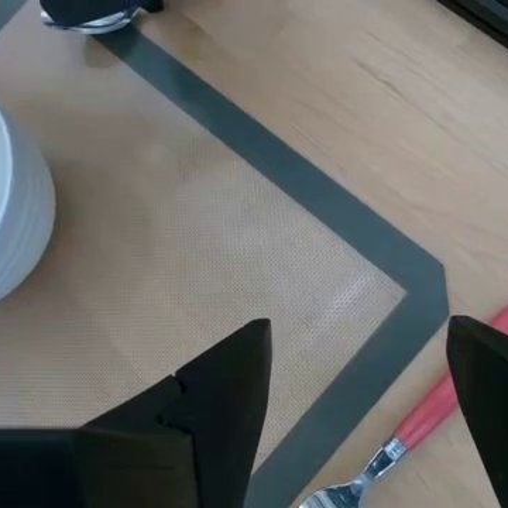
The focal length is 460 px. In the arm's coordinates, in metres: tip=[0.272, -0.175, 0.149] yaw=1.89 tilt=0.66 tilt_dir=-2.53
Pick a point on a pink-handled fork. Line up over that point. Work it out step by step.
Pink-handled fork: pixel (439, 408)
Going straight down, the gripper lands at: (392, 361)
Error right in the image ~ 0.023 m
Error up in the image ~ -0.025 m
Image right, in the arm's axes = (cos(yaw), sin(yaw)) = (cos(1.89), sin(1.89)) = (-0.314, 0.949)
Image up, in the arm's axes = (-sin(yaw), cos(yaw)) = (-0.949, -0.314)
Move = error right * image right + error up * image up = 0.023 * (-0.314, 0.949) + (-0.025) * (-0.949, -0.314) = (0.017, 0.030) m
Goal = tip + move = (0.272, -0.175) + (0.017, 0.030) = (0.289, -0.145) m
Distance to move = sqrt(0.017**2 + 0.030**2) = 0.034 m
Lined up before moving (within 0.02 m)? 0.034 >= 0.02, so no
